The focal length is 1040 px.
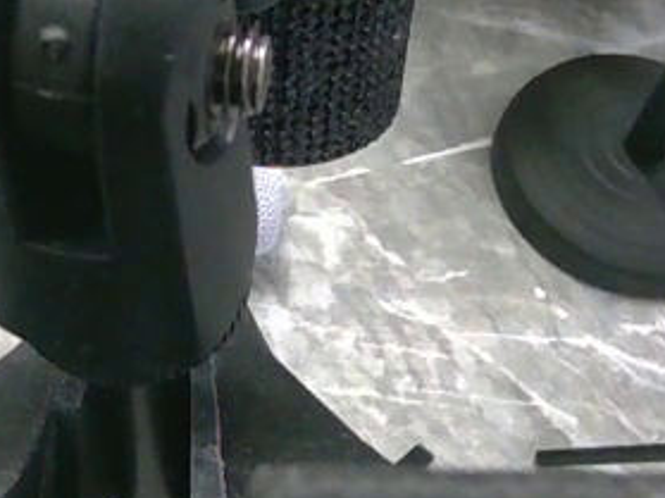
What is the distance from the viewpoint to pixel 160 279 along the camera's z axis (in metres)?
0.077

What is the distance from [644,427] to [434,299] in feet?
0.278

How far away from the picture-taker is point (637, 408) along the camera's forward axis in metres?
0.391

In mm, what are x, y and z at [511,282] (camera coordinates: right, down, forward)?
(67, 12, 411)

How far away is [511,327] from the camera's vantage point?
15.80 inches

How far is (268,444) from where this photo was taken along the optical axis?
0.085 meters

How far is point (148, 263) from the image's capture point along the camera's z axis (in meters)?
0.076

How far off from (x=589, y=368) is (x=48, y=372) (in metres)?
0.321

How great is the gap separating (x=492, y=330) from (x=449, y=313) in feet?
0.055

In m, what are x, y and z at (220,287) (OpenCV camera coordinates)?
(-0.009, 0.003, 0.085)

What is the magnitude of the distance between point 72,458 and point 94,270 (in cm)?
2.4

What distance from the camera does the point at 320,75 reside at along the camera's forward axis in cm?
13.2

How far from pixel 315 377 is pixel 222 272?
11.82 inches

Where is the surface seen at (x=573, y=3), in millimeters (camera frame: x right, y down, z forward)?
(109, -113, 485)

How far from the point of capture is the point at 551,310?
16.00 inches

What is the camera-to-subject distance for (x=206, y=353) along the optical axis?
8.7 centimetres

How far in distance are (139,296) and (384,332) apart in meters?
0.318

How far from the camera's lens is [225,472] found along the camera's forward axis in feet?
0.259
